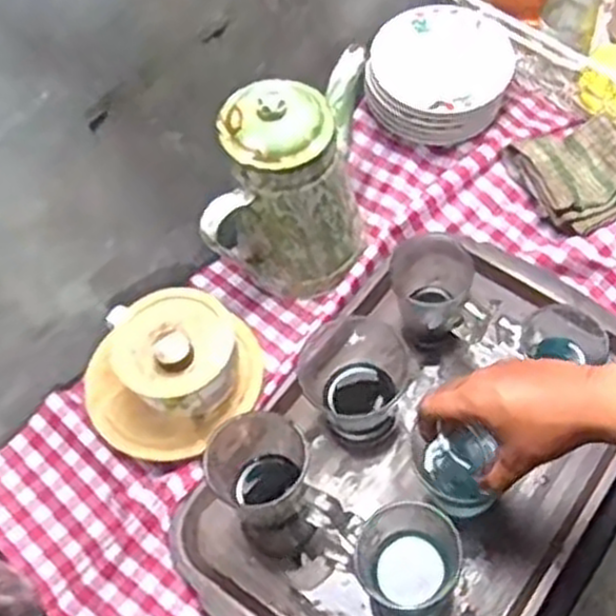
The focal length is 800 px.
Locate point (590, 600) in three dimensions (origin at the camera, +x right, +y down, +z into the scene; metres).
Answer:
(0.491, 0.512, 1.327)

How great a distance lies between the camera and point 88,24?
61.0 centimetres

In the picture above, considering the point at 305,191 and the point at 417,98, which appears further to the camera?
the point at 417,98

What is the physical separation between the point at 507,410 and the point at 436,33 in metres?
0.49

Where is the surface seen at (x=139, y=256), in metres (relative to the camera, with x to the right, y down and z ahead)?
(-0.153, -0.049, 0.808)

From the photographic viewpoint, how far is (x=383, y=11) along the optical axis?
861 millimetres

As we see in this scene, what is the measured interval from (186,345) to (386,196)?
301 millimetres

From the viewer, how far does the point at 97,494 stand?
0.77 meters

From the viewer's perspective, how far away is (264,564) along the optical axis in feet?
2.35

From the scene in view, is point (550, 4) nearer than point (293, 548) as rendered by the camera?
No

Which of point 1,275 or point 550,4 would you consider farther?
point 550,4

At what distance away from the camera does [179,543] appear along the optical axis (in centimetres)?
72.0

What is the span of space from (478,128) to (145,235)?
14.33 inches

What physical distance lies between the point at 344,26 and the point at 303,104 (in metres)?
0.18

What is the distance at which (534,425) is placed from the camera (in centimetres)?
52.5

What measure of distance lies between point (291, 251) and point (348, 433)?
0.18 metres

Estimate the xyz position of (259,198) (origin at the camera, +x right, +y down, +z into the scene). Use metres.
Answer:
(-0.038, -0.096, 0.726)

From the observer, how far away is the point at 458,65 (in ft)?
2.74

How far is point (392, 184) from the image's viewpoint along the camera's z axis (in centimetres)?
88.3

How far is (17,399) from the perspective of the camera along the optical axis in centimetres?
80.6
